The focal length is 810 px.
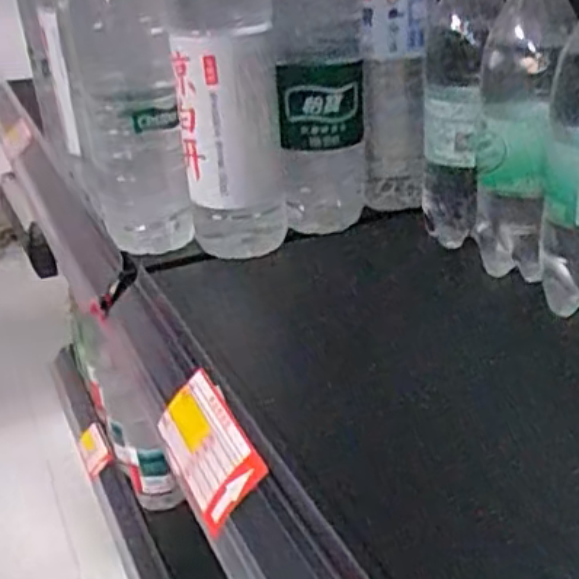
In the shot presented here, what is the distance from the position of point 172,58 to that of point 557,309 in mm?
279

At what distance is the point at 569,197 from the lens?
41.0 centimetres

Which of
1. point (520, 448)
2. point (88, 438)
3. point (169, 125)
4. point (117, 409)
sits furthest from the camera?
point (88, 438)

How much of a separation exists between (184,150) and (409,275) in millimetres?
173

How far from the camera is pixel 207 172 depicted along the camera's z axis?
518mm

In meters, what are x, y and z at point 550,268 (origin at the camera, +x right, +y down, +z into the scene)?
(0.151, -0.012, 0.460)

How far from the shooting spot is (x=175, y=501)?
2.958 feet

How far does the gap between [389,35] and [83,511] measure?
194.2 cm

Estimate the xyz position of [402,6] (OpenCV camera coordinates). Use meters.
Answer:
(0.075, -0.186, 0.539)

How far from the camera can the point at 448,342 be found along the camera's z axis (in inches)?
20.85

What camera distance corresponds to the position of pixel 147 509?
91.3 cm

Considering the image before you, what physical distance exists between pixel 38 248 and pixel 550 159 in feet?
6.75

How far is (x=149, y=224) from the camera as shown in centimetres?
55.4

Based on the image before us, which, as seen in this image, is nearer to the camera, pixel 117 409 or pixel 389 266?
pixel 389 266

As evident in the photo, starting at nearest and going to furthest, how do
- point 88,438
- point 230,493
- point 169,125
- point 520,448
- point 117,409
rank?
point 230,493
point 520,448
point 169,125
point 117,409
point 88,438

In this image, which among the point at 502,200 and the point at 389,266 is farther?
the point at 389,266

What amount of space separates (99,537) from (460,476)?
1.83 metres

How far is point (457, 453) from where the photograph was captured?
499 millimetres

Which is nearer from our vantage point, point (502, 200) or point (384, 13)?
point (502, 200)

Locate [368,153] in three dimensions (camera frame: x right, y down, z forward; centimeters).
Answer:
(5.5, -9.4, 56.3)

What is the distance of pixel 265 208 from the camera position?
21.82 inches

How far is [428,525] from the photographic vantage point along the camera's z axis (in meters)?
0.49

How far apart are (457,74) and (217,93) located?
14.9 centimetres
